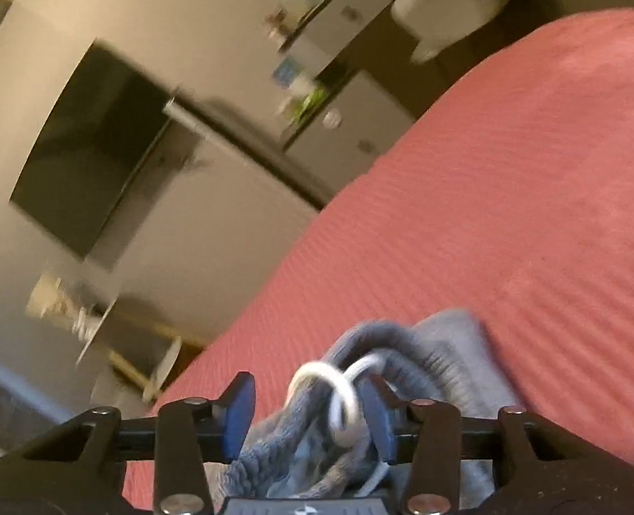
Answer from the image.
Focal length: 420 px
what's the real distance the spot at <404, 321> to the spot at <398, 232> 0.4 feet
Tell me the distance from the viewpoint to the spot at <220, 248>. 6.8 feet
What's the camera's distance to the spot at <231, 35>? 5.2 feet
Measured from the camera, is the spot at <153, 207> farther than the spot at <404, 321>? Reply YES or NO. YES
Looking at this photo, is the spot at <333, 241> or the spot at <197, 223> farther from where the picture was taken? The spot at <197, 223>
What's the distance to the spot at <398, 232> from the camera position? 1.5 feet
